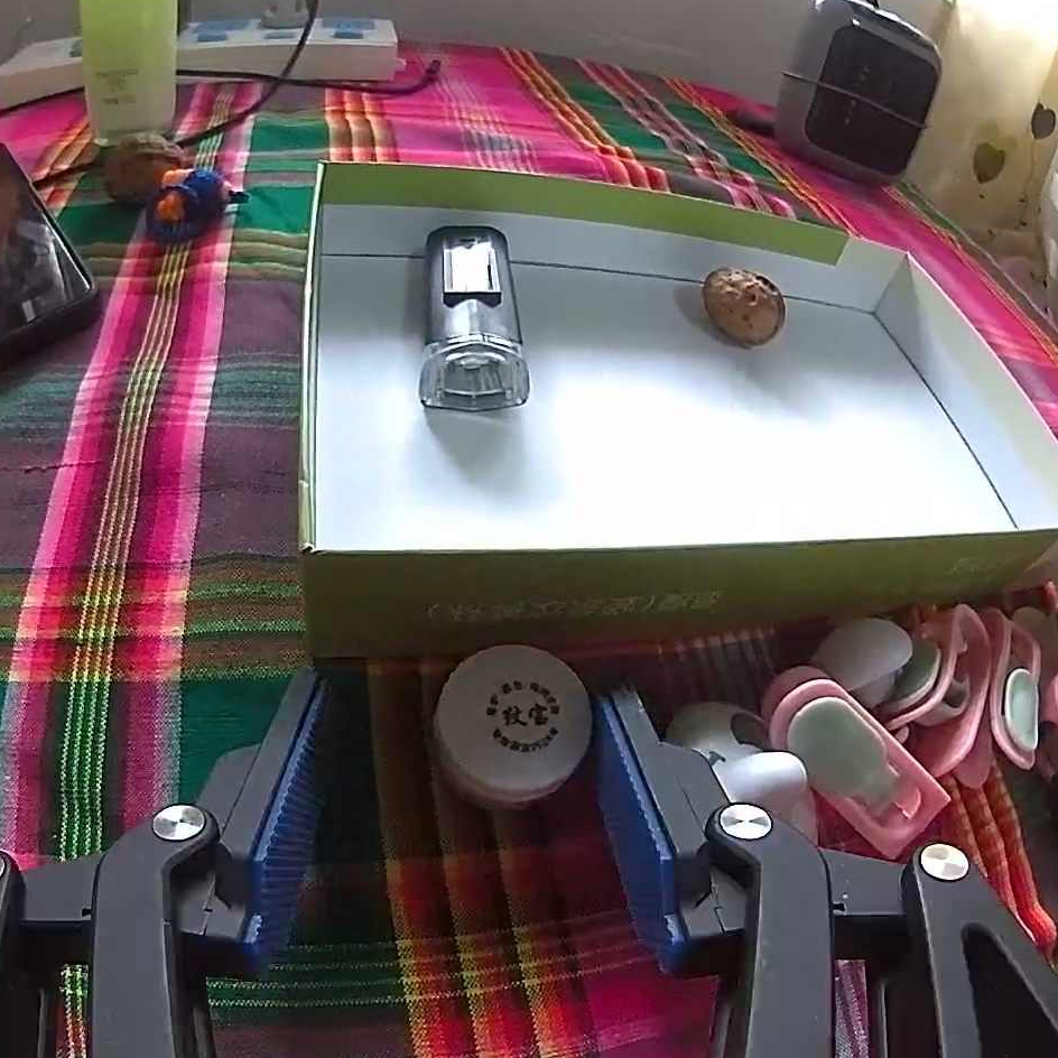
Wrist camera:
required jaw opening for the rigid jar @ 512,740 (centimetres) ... 2.8
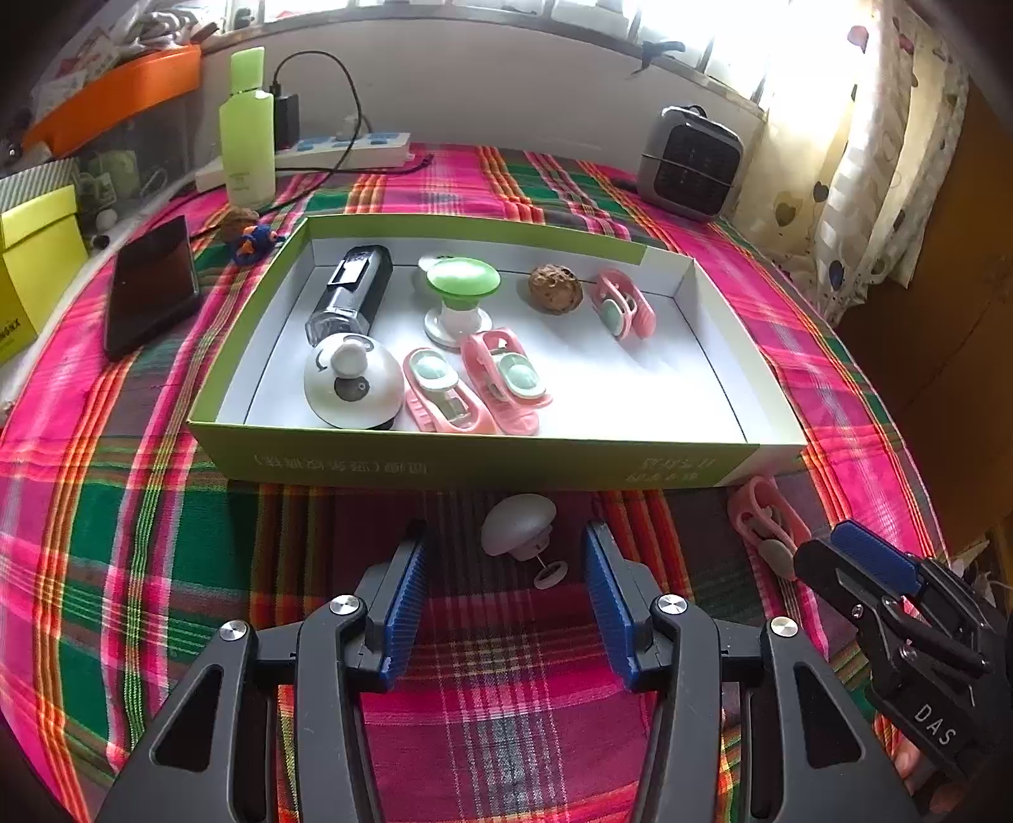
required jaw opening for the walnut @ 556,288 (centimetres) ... 2.8
